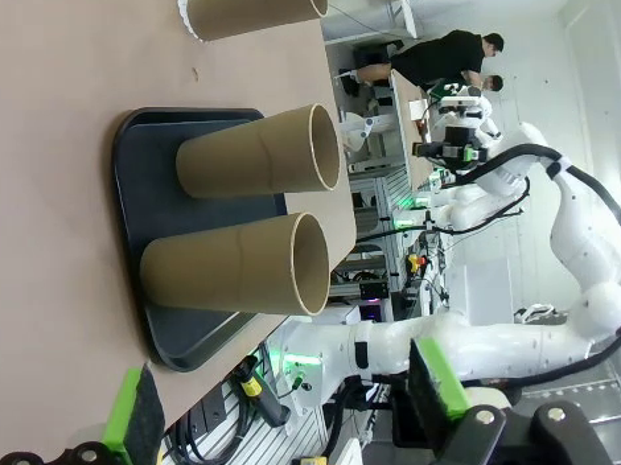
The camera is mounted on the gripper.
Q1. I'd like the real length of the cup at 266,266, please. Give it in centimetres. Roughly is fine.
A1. Approx. 17 centimetres

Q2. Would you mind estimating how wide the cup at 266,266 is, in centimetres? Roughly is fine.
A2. Approx. 7 centimetres

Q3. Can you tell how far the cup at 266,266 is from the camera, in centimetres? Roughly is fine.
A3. Approx. 36 centimetres

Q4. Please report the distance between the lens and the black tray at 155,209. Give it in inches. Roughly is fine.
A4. Approx. 18 inches

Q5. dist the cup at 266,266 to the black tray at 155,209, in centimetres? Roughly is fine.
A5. Approx. 15 centimetres

